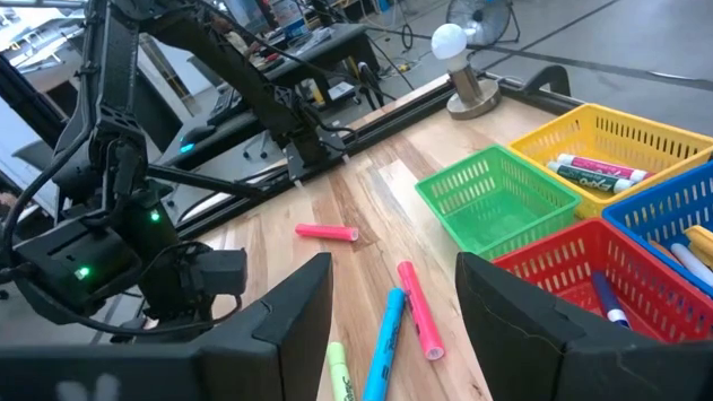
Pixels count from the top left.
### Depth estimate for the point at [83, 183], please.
roughly 33 cm

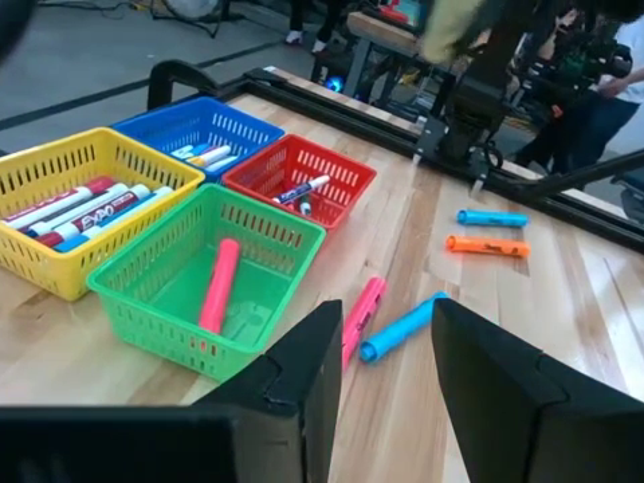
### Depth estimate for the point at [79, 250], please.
roughly 28 cm

